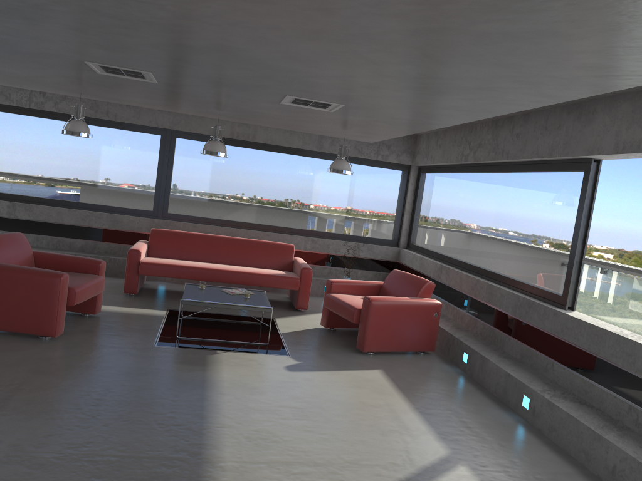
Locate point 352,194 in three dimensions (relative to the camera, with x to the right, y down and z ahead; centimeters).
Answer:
(55, -82, 990)

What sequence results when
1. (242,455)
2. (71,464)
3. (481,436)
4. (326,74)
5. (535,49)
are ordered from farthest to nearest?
(481,436) → (326,74) → (242,455) → (71,464) → (535,49)

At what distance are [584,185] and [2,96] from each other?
27.2 ft

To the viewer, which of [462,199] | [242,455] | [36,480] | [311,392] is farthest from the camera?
[462,199]

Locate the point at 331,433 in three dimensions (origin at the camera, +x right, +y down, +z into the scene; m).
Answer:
(0.08, 1.46, 4.21)

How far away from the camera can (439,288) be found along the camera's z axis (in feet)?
26.8

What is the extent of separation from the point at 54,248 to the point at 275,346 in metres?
4.74

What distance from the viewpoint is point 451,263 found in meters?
8.13

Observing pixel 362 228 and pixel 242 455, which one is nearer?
pixel 242 455

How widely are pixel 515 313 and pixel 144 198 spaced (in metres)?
6.16

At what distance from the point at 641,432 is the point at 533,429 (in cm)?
86

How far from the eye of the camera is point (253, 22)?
9.72ft

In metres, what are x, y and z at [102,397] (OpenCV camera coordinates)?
(-1.69, 1.21, 4.29)

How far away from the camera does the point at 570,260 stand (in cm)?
549

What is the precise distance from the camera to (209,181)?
30.9 feet

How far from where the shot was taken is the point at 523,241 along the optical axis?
21.2 feet

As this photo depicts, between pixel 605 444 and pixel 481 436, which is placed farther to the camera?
pixel 481 436

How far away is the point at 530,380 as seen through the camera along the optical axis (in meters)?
5.24

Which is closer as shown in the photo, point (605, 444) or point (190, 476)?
point (190, 476)

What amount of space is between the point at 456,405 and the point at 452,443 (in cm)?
87

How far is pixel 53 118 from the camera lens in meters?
8.81

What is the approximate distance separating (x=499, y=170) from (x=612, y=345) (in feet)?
9.97

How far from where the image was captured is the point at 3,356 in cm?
485
